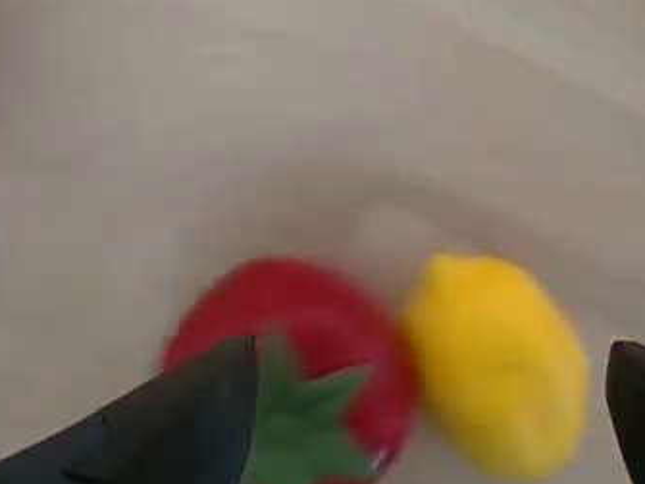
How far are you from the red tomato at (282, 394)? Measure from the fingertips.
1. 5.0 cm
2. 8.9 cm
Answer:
1
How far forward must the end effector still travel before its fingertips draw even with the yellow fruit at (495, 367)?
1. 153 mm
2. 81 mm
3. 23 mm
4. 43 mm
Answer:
4
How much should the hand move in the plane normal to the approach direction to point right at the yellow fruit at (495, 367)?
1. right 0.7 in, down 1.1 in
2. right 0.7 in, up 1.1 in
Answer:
1
